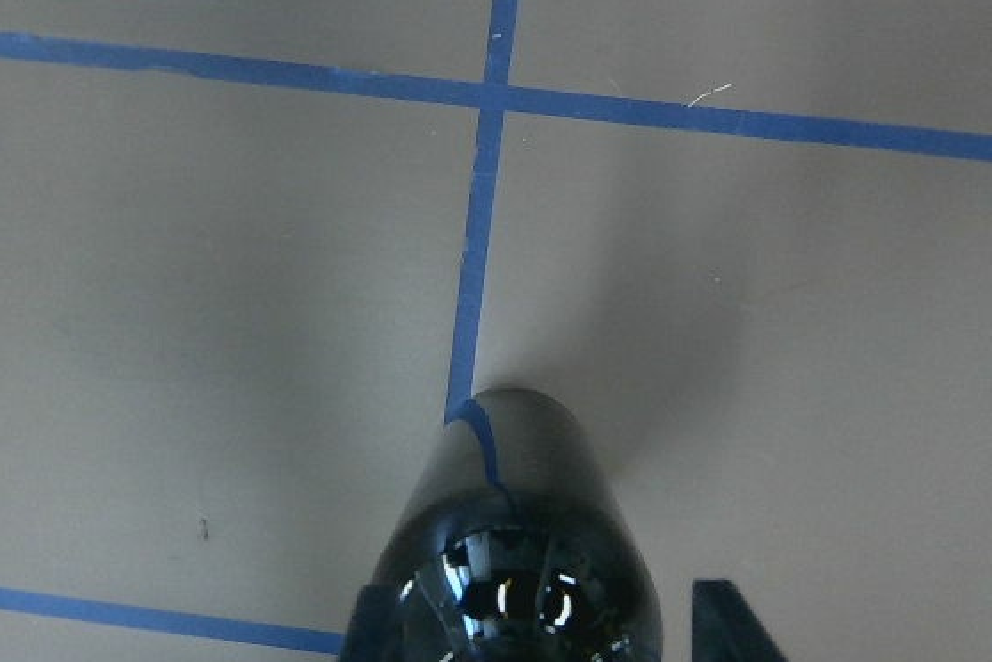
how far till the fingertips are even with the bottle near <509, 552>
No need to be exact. 0.03 metres
